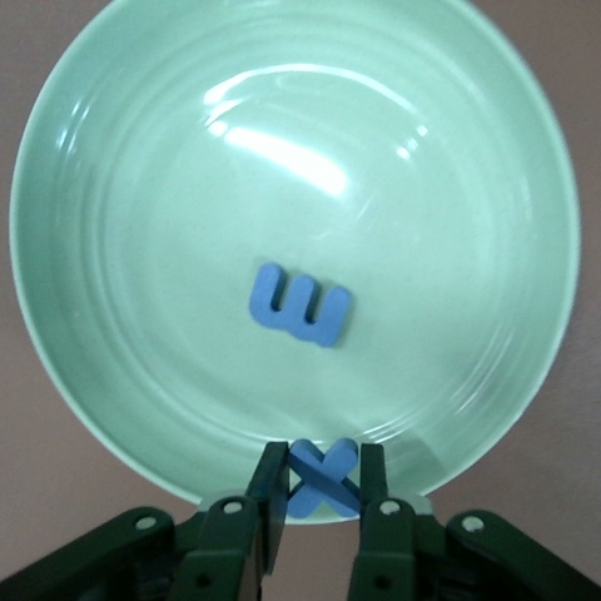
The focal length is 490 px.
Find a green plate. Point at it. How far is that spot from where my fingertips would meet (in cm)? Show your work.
Where the fingertips would meet: pixel (322, 489), depth: about 16.4 cm
Green plate: pixel (112, 150), depth: about 18.1 cm
Ahead = object depth - fingertip depth = 18.1 - 16.4 = 1.7 cm
Right of the fingertips: about -8.1 cm
Down from the fingertips: about -12.1 cm
Total distance = sqrt(ahead^2 + right^2 + down^2) = sqrt(1.7^2 + (-8.1)^2 + (-12.1)^2) = 14.7 cm
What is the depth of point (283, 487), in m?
0.15
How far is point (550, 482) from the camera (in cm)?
19.7
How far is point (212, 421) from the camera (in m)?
0.20
